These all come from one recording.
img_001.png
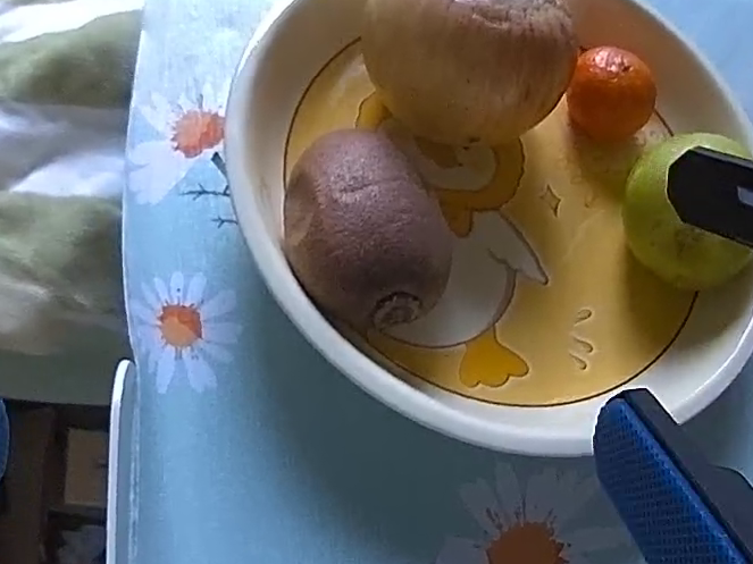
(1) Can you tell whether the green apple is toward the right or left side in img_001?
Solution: right
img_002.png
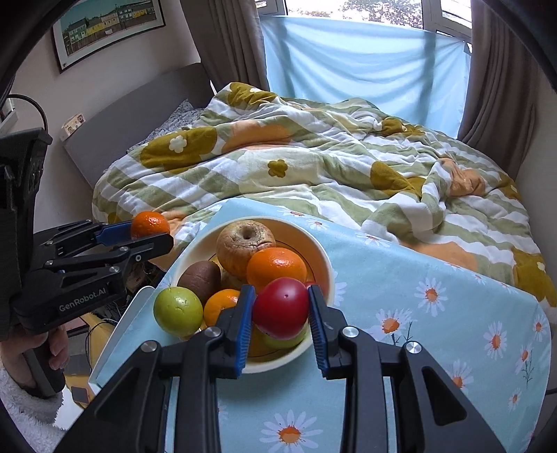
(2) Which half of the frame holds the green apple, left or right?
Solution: left
